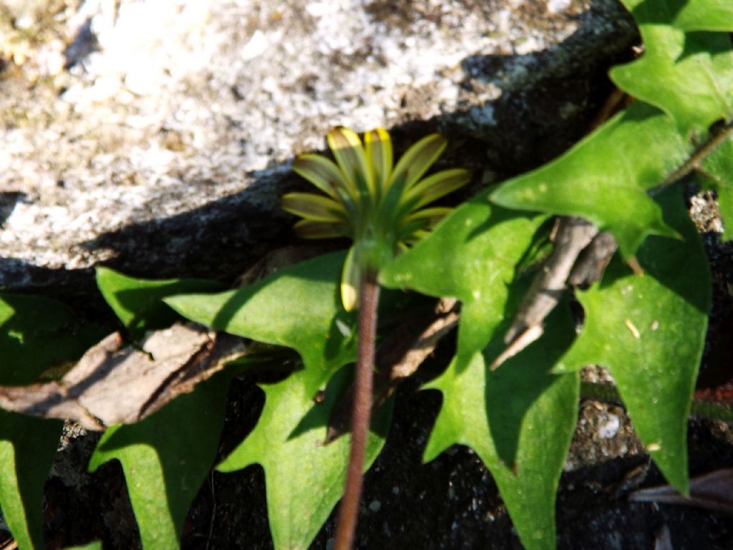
The z-distance from the camera to the piece of bark at (399, 361) is 19.4 cm.
Relative to the camera, the yellow flower sits at a depth of 18.8 cm.
The distance between the lens and the green lobed leaf at (653, 336) is 18.0 cm.
The yellow petal at (351, 159) is at a depth of 18.8 cm.
